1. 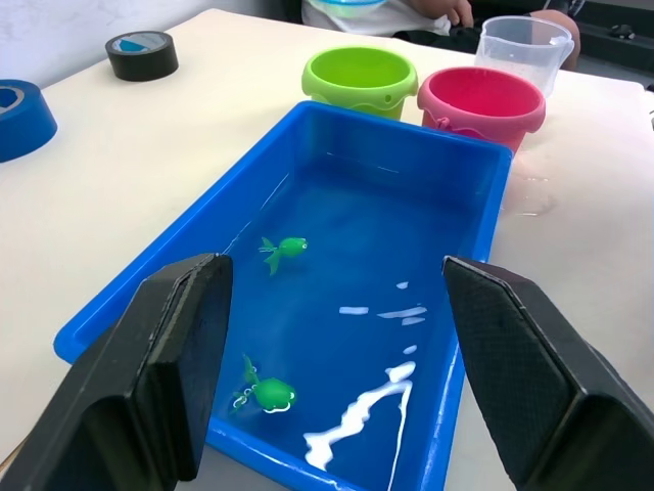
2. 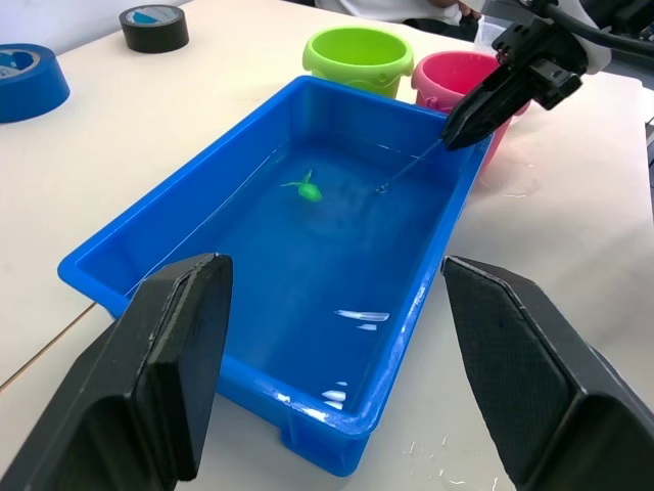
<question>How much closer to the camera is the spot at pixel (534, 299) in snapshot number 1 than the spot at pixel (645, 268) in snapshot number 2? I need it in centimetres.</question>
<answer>27.1 cm</answer>
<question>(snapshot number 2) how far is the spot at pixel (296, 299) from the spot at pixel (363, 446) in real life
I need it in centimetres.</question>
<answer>10.6 cm</answer>
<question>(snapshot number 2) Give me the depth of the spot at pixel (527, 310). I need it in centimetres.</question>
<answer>6.7 cm</answer>
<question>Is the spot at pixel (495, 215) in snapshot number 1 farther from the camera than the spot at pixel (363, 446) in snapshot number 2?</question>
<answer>Yep</answer>
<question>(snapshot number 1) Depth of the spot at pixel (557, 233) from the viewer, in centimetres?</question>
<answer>36.1 cm</answer>
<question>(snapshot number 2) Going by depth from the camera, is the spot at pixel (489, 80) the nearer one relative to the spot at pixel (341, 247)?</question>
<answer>Yep</answer>
